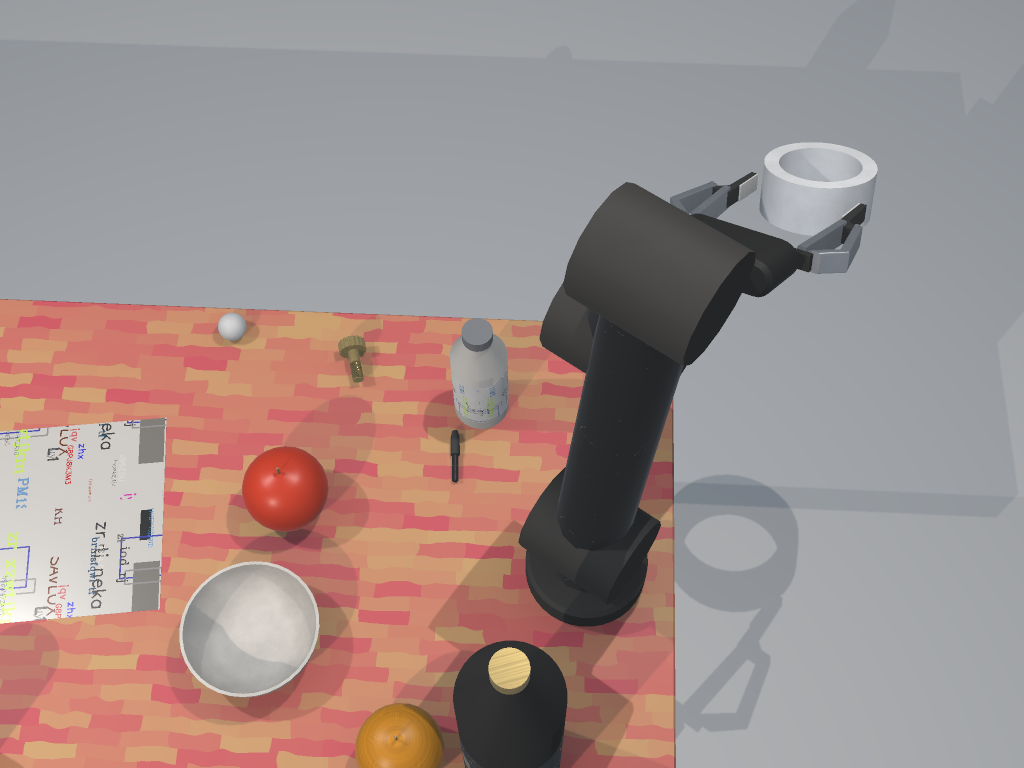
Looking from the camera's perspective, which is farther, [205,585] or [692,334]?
[205,585]

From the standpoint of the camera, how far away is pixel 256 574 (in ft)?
4.18

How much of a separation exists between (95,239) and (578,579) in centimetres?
134.9

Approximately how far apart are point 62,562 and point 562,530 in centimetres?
51.3

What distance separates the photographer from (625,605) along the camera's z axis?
4.097 feet

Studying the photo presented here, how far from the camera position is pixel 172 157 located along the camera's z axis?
2.29m

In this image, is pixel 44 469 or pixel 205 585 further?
pixel 44 469

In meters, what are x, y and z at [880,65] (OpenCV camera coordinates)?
(0.668, -0.578, 2.381)

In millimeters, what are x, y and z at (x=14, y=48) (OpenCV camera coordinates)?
(-915, -617, 2415)

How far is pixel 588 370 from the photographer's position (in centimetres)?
99.5

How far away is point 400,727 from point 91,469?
0.44 meters

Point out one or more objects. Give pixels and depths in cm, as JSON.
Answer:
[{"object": "bottle", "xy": [479, 375], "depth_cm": 127.4}, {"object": "plug", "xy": [455, 454], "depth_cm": 135.0}]

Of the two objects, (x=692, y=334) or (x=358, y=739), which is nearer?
(x=692, y=334)

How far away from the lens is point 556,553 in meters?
1.18

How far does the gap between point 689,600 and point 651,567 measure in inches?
25.16

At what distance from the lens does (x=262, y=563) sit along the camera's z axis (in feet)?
4.14

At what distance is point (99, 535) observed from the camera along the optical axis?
1319 mm

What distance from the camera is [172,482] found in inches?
52.99
